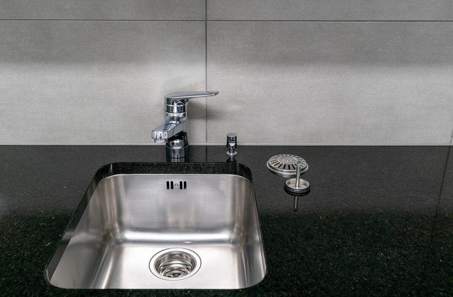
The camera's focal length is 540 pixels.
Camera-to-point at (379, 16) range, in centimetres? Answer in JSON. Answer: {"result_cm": 109.9}
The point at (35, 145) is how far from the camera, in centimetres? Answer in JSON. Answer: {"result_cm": 118.1}
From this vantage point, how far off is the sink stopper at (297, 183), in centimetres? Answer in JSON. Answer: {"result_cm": 101.4}
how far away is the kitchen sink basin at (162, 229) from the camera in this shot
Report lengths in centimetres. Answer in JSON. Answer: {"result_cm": 111.2}
